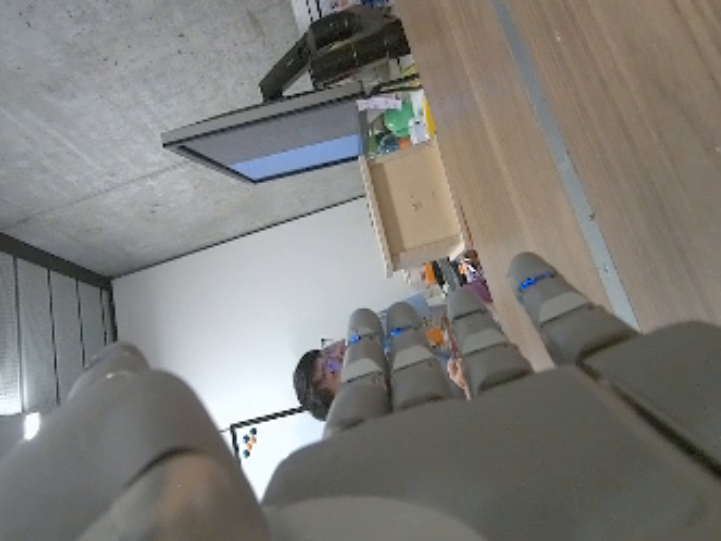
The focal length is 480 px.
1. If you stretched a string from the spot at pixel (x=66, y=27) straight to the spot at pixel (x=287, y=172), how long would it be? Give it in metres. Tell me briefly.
My estimate is 0.66 m.
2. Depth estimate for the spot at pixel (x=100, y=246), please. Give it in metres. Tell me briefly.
Looks like 2.14 m.
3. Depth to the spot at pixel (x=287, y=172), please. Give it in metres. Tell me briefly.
1.41 m.
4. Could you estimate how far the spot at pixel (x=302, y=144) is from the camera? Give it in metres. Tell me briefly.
The spot at pixel (x=302, y=144) sits about 1.10 m away.
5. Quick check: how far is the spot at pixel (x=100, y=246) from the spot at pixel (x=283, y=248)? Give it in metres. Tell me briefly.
Somewhere around 0.89 m.
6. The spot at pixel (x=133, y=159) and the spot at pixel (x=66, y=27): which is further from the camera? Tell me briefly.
The spot at pixel (x=133, y=159), it's more distant.
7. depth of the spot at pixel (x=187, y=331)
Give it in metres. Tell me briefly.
It's 2.36 m away.
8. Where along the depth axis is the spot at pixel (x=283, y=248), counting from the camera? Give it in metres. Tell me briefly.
About 2.44 m.
